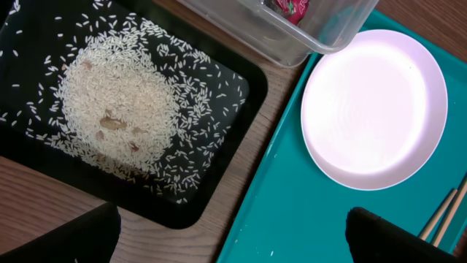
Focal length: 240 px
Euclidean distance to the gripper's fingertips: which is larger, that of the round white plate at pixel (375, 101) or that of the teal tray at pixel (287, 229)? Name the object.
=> the round white plate
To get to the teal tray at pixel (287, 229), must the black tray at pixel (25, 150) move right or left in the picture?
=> right
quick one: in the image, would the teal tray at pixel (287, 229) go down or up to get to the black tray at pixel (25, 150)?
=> up
